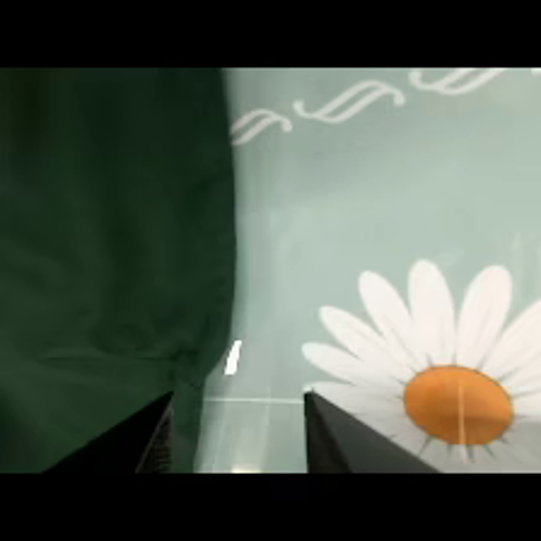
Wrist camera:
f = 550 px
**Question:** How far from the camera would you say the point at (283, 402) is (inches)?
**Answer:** 9.8 in

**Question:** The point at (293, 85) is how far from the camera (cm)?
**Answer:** 17.1 cm

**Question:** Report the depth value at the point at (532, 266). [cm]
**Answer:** 17.0 cm

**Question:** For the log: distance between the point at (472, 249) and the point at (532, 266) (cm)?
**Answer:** 1.8 cm

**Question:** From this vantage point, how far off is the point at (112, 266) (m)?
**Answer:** 0.244 m

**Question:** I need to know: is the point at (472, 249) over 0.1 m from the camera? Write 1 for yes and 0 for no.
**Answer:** 1

